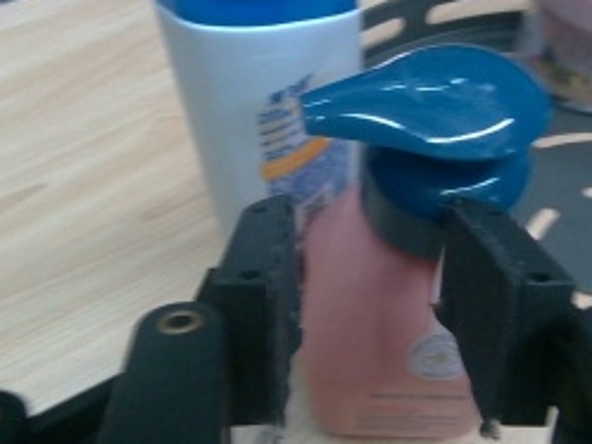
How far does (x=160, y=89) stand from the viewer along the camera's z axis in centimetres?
32.9

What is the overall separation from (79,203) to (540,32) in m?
0.27

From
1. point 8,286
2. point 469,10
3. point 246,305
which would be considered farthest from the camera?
point 469,10

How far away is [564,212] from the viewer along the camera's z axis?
0.837ft

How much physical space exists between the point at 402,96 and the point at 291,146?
0.06m

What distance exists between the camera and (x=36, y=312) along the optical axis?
24.0 centimetres

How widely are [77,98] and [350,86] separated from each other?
11.19 inches

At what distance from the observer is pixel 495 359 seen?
0.08m

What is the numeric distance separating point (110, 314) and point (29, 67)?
0.20 m

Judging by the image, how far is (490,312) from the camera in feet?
0.27

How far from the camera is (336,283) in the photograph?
134 millimetres

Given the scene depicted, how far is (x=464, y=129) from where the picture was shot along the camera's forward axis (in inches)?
3.44

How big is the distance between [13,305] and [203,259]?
88mm

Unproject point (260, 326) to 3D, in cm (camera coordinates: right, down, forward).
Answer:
(-0.5, 1.6, 7.8)

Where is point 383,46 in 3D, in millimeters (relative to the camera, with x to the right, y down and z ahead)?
(56, -112, 326)

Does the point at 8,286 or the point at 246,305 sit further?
the point at 8,286

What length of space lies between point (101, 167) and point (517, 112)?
0.25 meters

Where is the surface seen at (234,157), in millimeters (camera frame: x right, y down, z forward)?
(-17, -18, 147)

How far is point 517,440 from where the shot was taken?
0.19m

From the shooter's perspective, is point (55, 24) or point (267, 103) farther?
point (55, 24)

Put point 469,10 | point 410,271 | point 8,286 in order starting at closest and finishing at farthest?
point 410,271
point 8,286
point 469,10

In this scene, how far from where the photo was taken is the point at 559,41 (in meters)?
0.28
